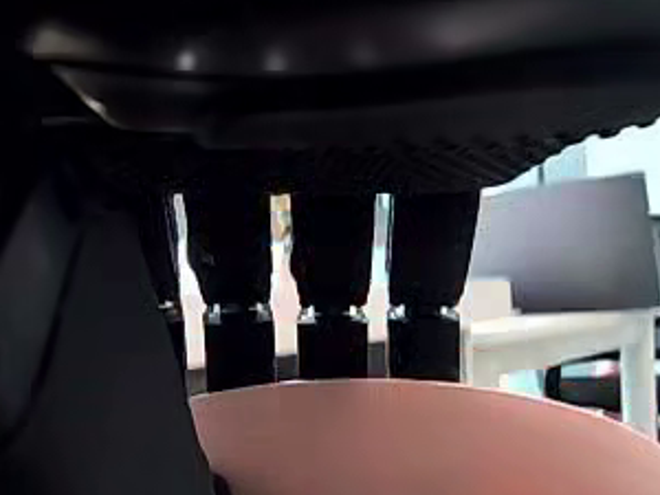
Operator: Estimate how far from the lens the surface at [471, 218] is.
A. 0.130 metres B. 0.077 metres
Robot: A. 0.130 metres
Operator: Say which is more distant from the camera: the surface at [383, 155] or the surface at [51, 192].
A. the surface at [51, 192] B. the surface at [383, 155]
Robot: B. the surface at [383, 155]
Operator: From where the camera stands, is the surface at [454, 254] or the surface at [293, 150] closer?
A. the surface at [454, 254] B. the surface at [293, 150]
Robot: B. the surface at [293, 150]
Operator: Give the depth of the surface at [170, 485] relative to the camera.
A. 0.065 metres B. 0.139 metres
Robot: A. 0.065 metres
